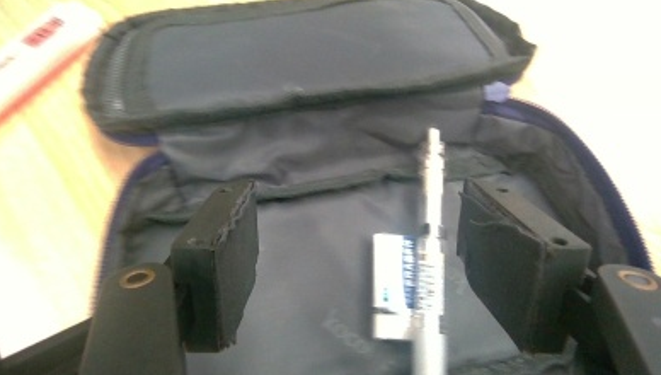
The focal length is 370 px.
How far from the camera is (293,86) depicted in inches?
6.59

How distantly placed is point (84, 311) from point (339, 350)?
0.109 m

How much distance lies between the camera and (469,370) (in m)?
0.146

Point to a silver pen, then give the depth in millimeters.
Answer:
[430, 261], 149 millimeters

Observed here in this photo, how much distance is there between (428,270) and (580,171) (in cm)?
8.6

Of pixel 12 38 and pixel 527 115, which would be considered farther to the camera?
pixel 12 38

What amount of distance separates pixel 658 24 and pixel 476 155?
203 millimetres

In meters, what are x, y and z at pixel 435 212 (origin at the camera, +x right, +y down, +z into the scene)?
(0.045, 0.011, 0.160)

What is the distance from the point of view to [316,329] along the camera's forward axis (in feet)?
0.496

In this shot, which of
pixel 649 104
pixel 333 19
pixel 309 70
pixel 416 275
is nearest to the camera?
pixel 416 275

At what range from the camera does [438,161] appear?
17.3 cm

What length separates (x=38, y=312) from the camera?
0.498 feet

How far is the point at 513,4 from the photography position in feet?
0.862

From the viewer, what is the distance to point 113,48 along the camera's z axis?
192 mm

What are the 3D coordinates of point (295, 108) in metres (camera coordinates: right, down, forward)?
(-0.016, -0.036, 0.166)

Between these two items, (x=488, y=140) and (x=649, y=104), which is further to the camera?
(x=649, y=104)

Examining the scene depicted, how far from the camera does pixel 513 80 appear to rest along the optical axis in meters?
0.183

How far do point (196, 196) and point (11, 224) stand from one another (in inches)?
3.35
